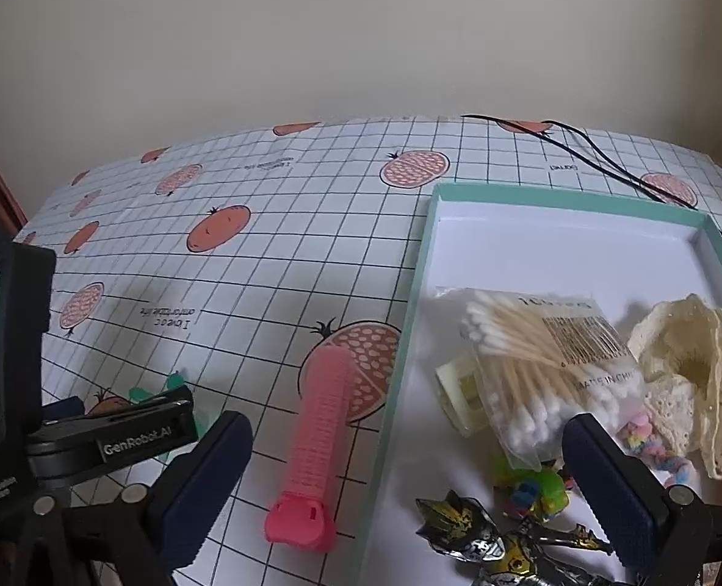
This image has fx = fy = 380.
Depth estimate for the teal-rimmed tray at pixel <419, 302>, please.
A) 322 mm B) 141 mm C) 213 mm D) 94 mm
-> C) 213 mm
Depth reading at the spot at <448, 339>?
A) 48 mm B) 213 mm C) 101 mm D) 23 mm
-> B) 213 mm
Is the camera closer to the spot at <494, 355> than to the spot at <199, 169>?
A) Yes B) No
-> A) Yes
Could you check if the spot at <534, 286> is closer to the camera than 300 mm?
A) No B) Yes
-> B) Yes
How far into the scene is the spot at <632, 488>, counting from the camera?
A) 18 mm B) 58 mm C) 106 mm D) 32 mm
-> B) 58 mm
